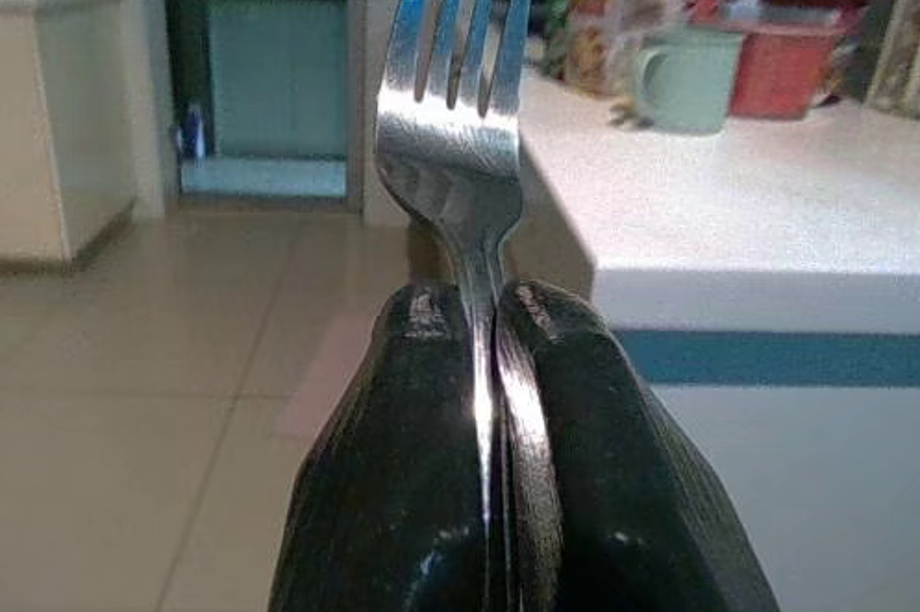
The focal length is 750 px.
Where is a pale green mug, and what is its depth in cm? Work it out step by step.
Location: (685, 65)
Opposite edges: (635, 72), (733, 86)
Apparent span = √((733 − 635)² + (86 − 72)²) = 99 px
True span ≈ 8.0 cm
Depth = focal length × true span ÷ apparent span = 750 × 8.0 ÷ 99 = 60.6 cm
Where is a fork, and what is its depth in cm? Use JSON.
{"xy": [447, 135], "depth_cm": 12.6}
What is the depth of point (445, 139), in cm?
12.6
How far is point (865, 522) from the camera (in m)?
0.425
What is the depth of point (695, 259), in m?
0.360
